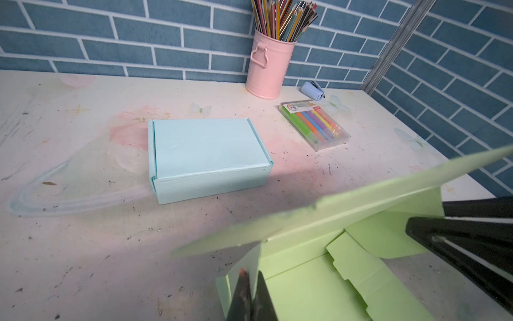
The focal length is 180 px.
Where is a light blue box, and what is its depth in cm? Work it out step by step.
Pixel: (209, 156)
Endpoints: (149, 162), (271, 159)
Size in pixels = √((271 − 149)² + (162 − 159)²) = 122 px
Actual size ≈ 15.4 cm
Depth = focal length × actual size ÷ size in pixels = 180 × 15.4 ÷ 122 = 22.7 cm
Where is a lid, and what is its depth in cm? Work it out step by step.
Pixel: (196, 145)
Endpoints: (155, 149), (259, 142)
Size in pixels = √((259 − 155)² + (149 − 142)²) = 104 px
Actual size ≈ 14.1 cm
Depth = focal length × actual size ÷ size in pixels = 180 × 14.1 ÷ 104 = 24.4 cm
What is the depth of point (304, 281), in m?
0.20
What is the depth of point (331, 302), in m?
0.19
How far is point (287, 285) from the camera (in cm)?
19.4
